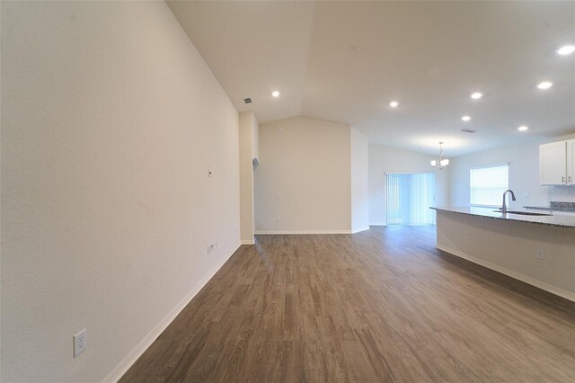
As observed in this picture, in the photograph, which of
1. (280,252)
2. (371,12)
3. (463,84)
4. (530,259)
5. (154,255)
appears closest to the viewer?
(154,255)

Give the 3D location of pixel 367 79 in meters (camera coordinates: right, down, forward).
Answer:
(1.39, -1.93, 3.90)

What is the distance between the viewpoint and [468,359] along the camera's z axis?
1642mm

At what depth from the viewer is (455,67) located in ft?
10.5

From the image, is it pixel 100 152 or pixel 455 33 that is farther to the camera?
pixel 455 33

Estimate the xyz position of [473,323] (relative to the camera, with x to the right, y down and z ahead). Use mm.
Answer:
(1707, 1211, 2078)

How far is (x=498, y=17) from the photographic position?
7.55 ft

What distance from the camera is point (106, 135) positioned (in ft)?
4.67

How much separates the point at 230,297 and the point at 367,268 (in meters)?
2.19

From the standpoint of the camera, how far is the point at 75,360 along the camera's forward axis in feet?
3.95

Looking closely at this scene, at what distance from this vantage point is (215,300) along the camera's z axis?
2588mm

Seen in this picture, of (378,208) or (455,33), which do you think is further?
(378,208)

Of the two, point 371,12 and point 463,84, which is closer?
point 371,12

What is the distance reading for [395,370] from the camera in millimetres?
1543

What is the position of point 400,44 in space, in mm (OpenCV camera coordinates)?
(1455, -1895, 2914)

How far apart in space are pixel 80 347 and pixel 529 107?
6.50 meters

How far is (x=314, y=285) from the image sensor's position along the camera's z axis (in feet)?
9.79

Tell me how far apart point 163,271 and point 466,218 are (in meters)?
4.82

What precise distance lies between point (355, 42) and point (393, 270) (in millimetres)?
3334

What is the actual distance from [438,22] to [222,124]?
10.7 ft

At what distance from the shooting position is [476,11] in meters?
2.27

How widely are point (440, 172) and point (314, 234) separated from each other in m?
5.71

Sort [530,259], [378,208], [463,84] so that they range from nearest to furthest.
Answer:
[530,259] < [463,84] < [378,208]
